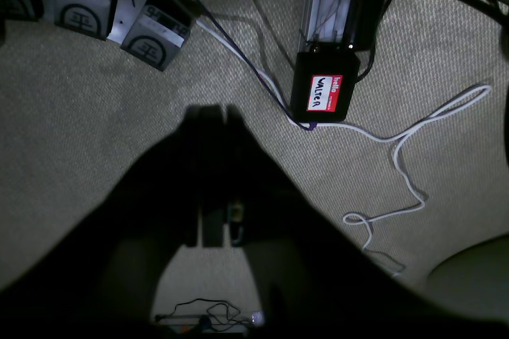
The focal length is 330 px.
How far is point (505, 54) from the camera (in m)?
0.489
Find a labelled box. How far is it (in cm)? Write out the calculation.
Location: (323, 90)
Opposite edges: (320, 122), (330, 44)
Apparent span = sqrt((330 - 320)^2 + (122 - 44)^2) = 79 px
Physical span: about 12.1 cm
Depth = focal length * physical span / apparent span = 330 * 12.1 / 79 = 50.5 cm
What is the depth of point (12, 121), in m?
0.591
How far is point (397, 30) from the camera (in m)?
0.482
